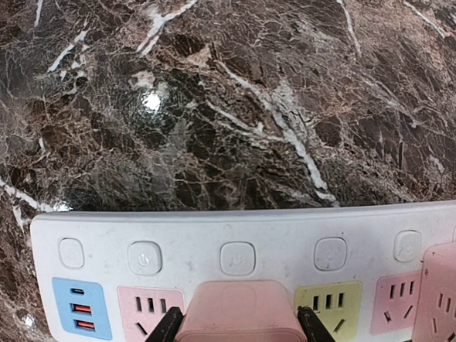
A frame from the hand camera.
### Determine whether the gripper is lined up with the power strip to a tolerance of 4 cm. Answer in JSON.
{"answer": false}

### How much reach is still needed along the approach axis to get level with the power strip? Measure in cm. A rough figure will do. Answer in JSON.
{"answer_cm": 2}

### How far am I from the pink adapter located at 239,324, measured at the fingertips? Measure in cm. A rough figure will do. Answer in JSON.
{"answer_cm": 2}

